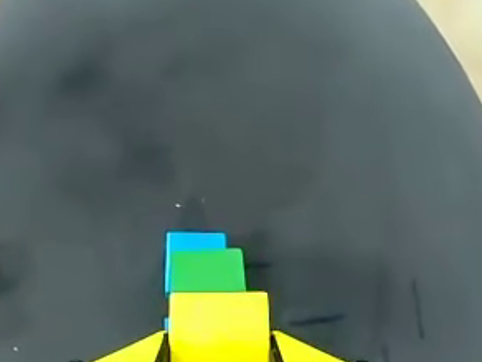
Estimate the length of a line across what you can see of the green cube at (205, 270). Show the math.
True span ≈ 2.9 cm
Endpoints: (170, 270), (243, 270)
Span in pixels = 243 − 170 = 73 px
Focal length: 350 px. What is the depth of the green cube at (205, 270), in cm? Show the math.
Distance = focal length × true span ÷ span in pixels = 350 × 2.9 ÷ 73 = 13.9 cm
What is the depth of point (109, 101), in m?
0.230
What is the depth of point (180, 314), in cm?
10.9
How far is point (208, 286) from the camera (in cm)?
13.3
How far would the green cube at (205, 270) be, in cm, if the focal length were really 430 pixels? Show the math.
Distance = focal length × true span ÷ span in pixels = 430 × 2.9 ÷ 73 = 17.1 cm
